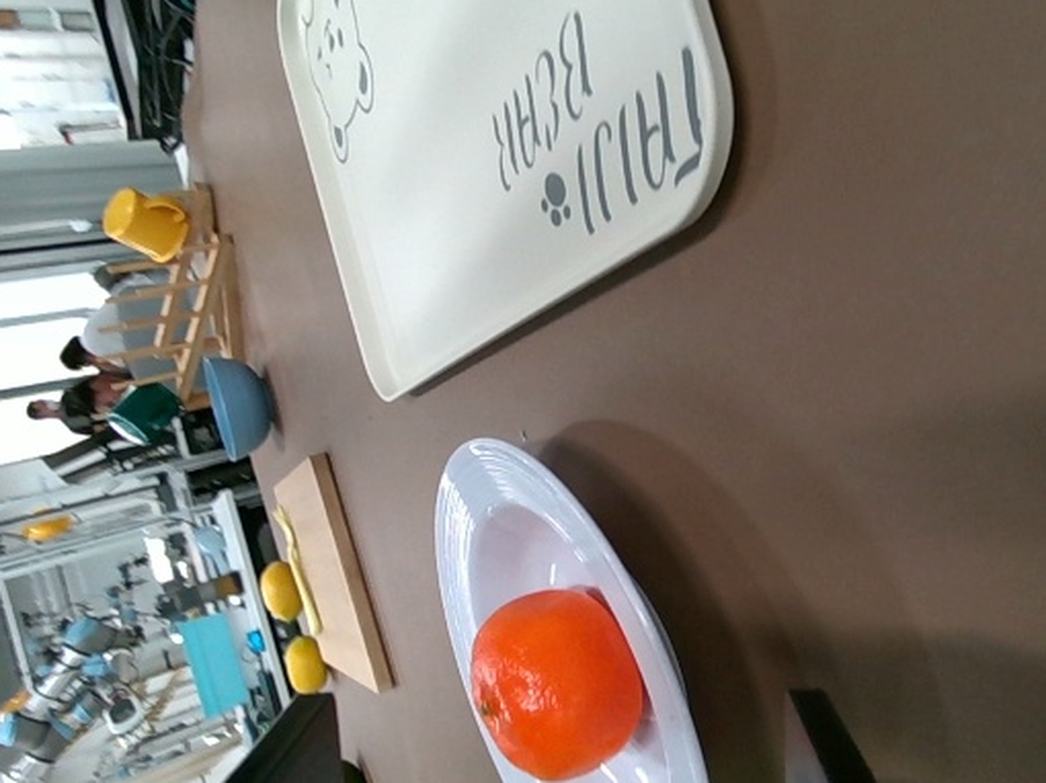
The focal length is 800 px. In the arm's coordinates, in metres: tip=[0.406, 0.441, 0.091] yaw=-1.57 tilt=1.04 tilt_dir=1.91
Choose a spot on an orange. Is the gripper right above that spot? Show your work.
Orange: pixel (554, 671)
Where the gripper would land: (871, 566)
Offset right in the image ~ -0.099 m
Offset up in the image ~ -0.087 m
Image right, in the arm's axes = (cos(yaw), sin(yaw)) = (cos(-1.57), sin(-1.57)) = (0.001, -1.000)
Image up, in the arm's axes = (-sin(yaw), cos(yaw)) = (1.000, 0.001)
Move = offset right * image right + offset up * image up = -0.099 * (0.001, -1.000) + (-0.087) * (1.000, 0.001) = (-0.087, 0.099) m
Goal = tip + move = (0.406, 0.441) + (-0.087, 0.099) = (0.319, 0.540) m
Distance to move = sqrt((-0.087)**2 + 0.099**2) = 0.132 m
Lined up (within 0.02 m)? 0.132 >= 0.02, so no
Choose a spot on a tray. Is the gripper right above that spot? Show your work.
Tray: pixel (513, 101)
Where the gripper would land: (871, 566)
Offset right in the image ~ -0.184 m
Offset up in the image ~ 0.110 m
Image right, in the arm's axes = (cos(yaw), sin(yaw)) = (cos(-1.57), sin(-1.57)) = (0.001, -1.000)
Image up, in the arm's axes = (-sin(yaw), cos(yaw)) = (1.000, 0.001)
Move = offset right * image right + offset up * image up = -0.184 * (0.001, -1.000) + 0.110 * (1.000, 0.001) = (0.110, 0.184) m
Goal = tip + move = (0.406, 0.441) + (0.110, 0.184) = (0.516, 0.625) m
Distance to move = sqrt(0.110**2 + 0.184**2) = 0.214 m
Lined up (within 0.02 m)? 0.214 >= 0.02, so no
